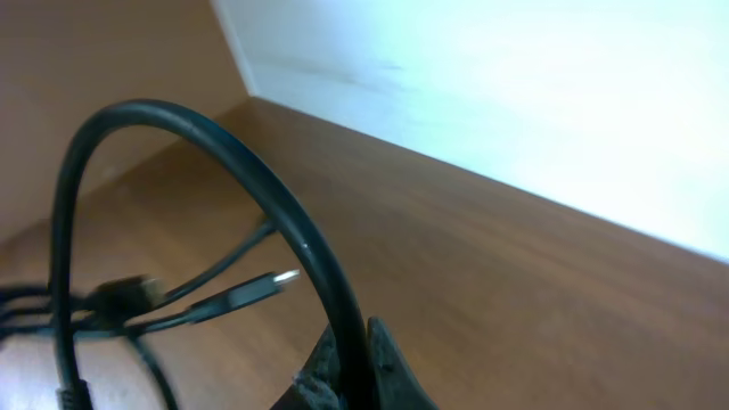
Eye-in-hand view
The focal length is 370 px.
The white wall @ (513, 91) — depth? approx. 20.9 inches
Of the metallic-tipped plug @ (245, 292) and pixel (453, 314), which lies nearer to the camera? the metallic-tipped plug @ (245, 292)
If I'm looking through this camera, how far away is pixel (414, 306)? approx. 19.7 inches
whats closer to the camera pixel (201, 34) or pixel (647, 262) pixel (647, 262)
